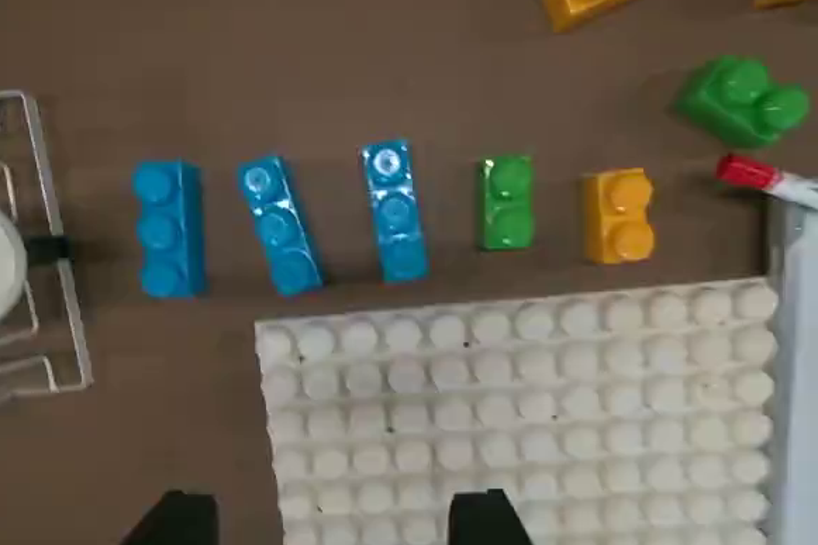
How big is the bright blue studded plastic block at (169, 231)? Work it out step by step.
Actual span ~ 9.1 cm
Edges: (165, 162), (174, 295)
Apparent span = sqrt((174 - 165)**2 + (295 - 162)**2) = 133 px
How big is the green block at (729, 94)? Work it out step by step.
Actual span ~ 7.1 cm
Edges: (694, 73), (788, 130)
Apparent span = sqrt((788 - 694)**2 + (130 - 73)**2) = 110 px
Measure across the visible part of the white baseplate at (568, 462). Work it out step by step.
Actual span ~ 36.9 cm
Edges: (280, 489), (763, 445)
Apparent span = sqrt((763 - 280)**2 + (489 - 445)**2) = 485 px
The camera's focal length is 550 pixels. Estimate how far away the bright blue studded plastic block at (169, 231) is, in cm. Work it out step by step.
Distance = focal length * actual span / apparent span = 550 * 9.1 / 133 = 37.6 cm
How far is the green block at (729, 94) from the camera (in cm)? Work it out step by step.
Distance = focal length * actual span / apparent span = 550 * 7.1 / 110 = 35.5 cm
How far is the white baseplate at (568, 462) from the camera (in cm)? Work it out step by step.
Distance = focal length * actual span / apparent span = 550 * 36.9 / 485 = 41.8 cm
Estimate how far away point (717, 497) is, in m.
0.413
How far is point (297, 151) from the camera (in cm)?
40.7
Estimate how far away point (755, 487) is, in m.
0.416
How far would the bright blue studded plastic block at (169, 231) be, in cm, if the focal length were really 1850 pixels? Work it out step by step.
Distance = focal length * actual span / apparent span = 1850 * 9.1 / 133 = 126.6 cm
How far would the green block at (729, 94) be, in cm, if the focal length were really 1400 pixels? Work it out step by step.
Distance = focal length * actual span / apparent span = 1400 * 7.1 / 110 = 90.4 cm
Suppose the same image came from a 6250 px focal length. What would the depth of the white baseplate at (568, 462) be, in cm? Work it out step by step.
Distance = focal length * actual span / apparent span = 6250 * 36.9 / 485 = 475.5 cm
